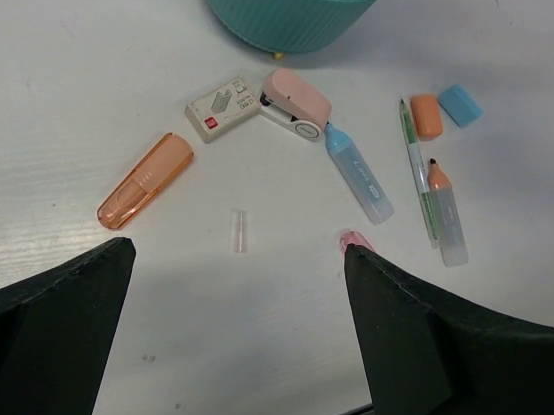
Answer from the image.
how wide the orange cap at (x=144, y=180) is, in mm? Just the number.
25

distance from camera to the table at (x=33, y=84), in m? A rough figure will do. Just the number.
0.28

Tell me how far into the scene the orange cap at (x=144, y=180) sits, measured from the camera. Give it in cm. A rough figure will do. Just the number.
28

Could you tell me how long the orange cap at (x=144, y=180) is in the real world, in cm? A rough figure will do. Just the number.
8

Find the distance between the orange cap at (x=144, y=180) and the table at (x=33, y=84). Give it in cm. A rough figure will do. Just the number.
11

